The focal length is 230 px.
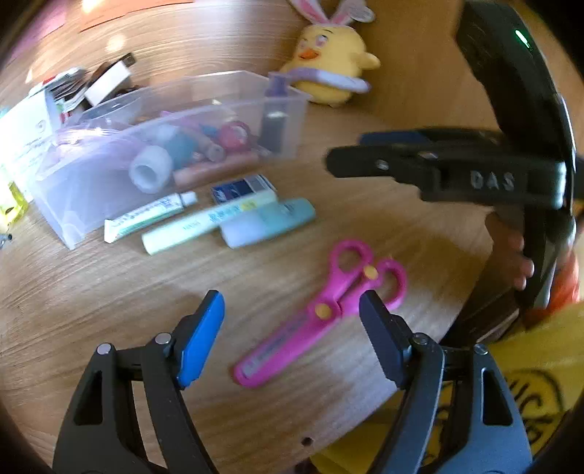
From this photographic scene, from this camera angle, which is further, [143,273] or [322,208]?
[322,208]

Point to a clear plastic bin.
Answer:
(91, 204)

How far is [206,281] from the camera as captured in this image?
0.444 ft

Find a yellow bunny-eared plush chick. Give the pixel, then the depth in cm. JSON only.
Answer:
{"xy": [329, 55], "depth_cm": 28.2}

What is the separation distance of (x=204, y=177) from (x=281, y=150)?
8.3 cm

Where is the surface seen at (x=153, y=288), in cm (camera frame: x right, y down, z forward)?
(-9.1, 3.4, 12.5)

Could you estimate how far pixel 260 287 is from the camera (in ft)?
0.455

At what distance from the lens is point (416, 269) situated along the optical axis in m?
0.163

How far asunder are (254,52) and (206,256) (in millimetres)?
421

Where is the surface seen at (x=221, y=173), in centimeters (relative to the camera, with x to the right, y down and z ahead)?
(-6.6, -5.9, 19.5)

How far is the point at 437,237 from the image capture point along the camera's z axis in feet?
0.623

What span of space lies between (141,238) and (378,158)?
0.564 ft

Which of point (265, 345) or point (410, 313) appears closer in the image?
point (265, 345)

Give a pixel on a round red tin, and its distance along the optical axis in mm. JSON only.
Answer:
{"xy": [234, 133], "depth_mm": 170}

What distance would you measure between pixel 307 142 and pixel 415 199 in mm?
149

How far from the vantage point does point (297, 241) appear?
0.166 metres

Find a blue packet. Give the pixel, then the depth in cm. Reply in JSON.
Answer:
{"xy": [241, 190], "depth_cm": 18.2}

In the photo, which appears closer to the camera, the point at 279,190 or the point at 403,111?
the point at 279,190

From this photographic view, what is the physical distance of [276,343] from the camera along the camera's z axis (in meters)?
0.113

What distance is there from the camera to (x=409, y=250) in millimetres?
174

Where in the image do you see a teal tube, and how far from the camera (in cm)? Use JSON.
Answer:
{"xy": [266, 222], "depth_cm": 15.6}

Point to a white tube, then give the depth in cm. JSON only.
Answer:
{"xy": [146, 215], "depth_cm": 14.7}

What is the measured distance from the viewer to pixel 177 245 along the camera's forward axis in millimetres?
148
